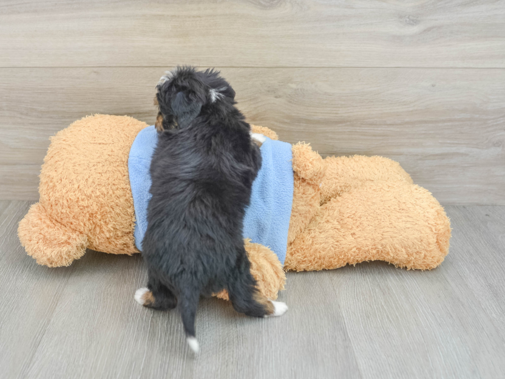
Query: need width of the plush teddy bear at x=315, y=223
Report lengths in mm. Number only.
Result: 208
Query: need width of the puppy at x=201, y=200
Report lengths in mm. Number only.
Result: 104
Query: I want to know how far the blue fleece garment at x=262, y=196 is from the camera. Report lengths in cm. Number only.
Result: 62.3
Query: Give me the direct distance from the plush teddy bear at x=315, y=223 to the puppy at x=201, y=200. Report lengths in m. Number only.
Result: 0.188
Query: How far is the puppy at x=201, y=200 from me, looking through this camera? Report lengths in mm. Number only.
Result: 553
